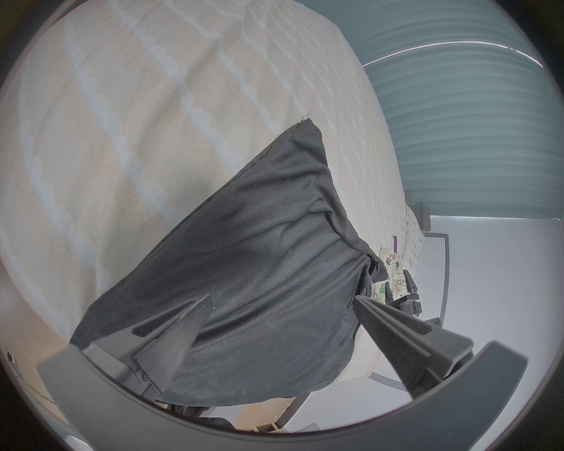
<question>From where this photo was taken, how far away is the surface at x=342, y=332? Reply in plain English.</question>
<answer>Maybe 32.1 centimetres.</answer>
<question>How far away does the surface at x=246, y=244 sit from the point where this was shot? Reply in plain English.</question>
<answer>The camera is 14.7 centimetres from the surface at x=246, y=244.</answer>
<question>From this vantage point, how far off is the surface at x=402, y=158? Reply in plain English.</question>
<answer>Close to 117.2 centimetres.</answer>
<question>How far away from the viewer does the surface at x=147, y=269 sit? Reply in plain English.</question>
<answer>It's 8.9 centimetres away.</answer>
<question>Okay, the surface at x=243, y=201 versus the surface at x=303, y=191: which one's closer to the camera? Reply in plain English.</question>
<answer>Looks like the surface at x=243, y=201.</answer>
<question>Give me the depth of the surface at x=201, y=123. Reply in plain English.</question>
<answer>11.4 centimetres, roughly.</answer>
